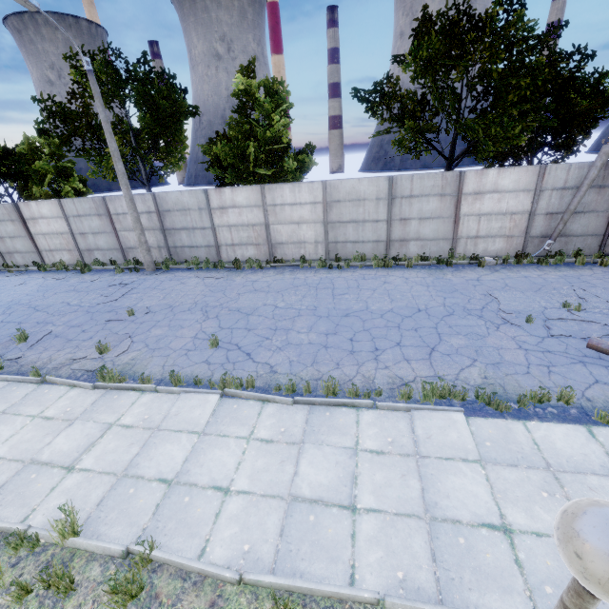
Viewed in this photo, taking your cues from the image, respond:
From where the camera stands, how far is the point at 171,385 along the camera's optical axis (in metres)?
7.35

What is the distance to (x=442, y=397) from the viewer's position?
626 cm

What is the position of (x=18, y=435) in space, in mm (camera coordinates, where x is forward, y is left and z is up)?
(6289, 5906, -2702)

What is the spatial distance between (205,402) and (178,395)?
0.85 metres

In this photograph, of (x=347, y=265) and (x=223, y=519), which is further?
(x=347, y=265)

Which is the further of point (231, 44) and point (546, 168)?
point (231, 44)

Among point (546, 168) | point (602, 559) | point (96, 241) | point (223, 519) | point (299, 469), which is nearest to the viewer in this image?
point (602, 559)

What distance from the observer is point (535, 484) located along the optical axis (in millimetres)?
4582

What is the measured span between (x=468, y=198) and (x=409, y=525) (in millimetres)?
12879

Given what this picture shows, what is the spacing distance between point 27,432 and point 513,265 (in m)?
16.4

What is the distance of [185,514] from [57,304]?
12.3 meters

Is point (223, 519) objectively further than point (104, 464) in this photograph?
No

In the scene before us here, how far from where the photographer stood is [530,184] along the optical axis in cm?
1240

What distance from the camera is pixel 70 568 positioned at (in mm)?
3930

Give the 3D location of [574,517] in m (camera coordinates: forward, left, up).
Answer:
(1.11, -0.98, -0.78)

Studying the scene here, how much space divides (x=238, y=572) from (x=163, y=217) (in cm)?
1585

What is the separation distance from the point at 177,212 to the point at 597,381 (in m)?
16.9

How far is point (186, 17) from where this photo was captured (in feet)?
245

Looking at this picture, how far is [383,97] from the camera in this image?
48.1ft

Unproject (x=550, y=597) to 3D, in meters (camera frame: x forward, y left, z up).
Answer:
(3.45, -2.79, -3.31)

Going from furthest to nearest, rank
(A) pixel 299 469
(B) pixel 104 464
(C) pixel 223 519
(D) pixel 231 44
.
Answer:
(D) pixel 231 44
(B) pixel 104 464
(A) pixel 299 469
(C) pixel 223 519

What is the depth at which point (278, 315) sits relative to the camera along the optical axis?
10273mm

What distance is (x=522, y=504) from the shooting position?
4.34 meters
